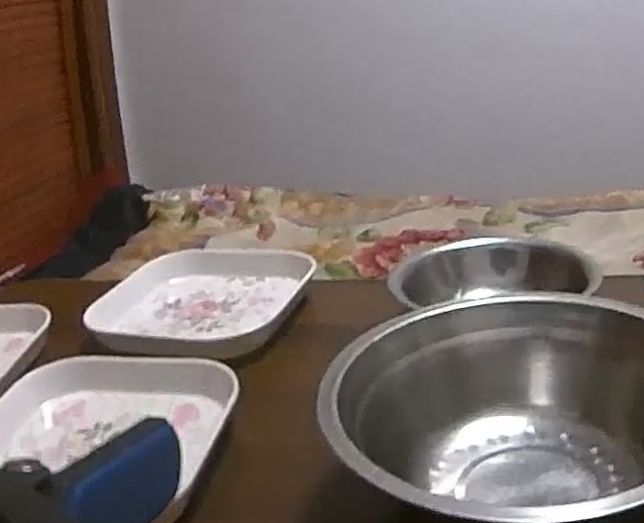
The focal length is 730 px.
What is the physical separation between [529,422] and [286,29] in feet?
6.629

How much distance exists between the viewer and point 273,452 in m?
0.348

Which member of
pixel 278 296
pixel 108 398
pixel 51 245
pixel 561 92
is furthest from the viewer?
pixel 561 92

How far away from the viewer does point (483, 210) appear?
4.780 feet

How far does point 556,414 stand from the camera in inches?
13.05

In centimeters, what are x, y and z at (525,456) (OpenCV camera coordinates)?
(9.0, 8.8, 31.3)

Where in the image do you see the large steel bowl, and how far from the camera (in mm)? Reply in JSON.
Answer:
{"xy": [526, 404], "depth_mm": 338}

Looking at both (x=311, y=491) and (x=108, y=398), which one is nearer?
(x=311, y=491)

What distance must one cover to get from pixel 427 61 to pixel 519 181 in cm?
45.6

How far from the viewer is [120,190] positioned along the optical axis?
1.428 m

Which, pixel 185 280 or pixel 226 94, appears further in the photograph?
pixel 226 94

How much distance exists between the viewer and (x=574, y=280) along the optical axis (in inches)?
16.78

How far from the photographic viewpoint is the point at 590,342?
12.93 inches

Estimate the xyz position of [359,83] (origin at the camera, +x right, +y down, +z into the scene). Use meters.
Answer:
(0.106, -0.537, 2.179)

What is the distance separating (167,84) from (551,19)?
4.056ft

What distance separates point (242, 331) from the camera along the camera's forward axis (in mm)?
440

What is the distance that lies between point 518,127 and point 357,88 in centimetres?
50.1

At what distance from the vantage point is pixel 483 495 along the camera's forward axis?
294 millimetres
